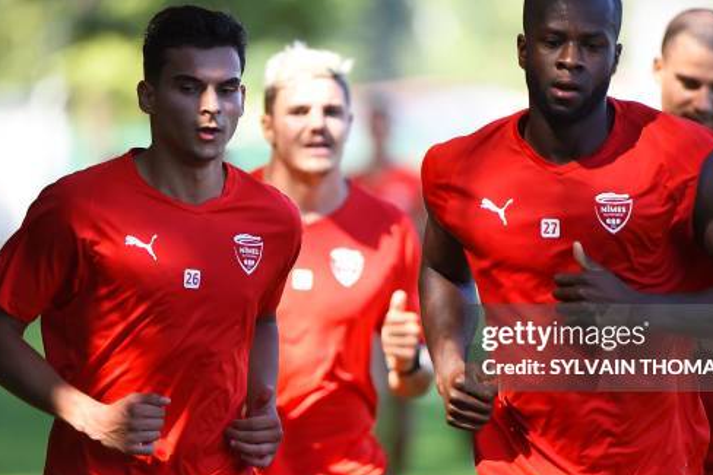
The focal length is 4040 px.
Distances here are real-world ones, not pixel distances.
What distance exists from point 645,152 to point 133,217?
5.31 ft

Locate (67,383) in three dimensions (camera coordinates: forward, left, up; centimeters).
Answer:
(1250, 89, -45)

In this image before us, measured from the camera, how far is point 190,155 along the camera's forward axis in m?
12.9

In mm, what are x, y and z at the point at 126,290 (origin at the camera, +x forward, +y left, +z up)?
(12536, 713, -163)

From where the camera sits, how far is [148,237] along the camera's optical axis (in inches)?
498

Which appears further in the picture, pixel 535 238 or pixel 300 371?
pixel 300 371

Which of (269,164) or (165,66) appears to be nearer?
(165,66)

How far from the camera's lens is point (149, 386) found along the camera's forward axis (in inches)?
496

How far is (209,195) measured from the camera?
13.2m

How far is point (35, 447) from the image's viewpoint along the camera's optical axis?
36234 millimetres

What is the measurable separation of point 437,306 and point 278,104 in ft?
13.9

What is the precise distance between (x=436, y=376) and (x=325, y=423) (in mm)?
3467

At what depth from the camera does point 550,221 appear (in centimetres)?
1268

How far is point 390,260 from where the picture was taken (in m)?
17.0

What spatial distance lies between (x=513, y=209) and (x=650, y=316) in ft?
2.43

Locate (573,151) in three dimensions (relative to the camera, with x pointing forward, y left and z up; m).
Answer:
(12.82, -0.69, 0.27)

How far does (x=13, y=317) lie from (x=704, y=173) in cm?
219

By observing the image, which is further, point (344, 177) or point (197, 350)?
point (344, 177)

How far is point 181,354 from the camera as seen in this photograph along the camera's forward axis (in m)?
12.6

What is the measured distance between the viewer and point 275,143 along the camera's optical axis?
57.5 ft

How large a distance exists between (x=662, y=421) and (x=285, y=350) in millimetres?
3790
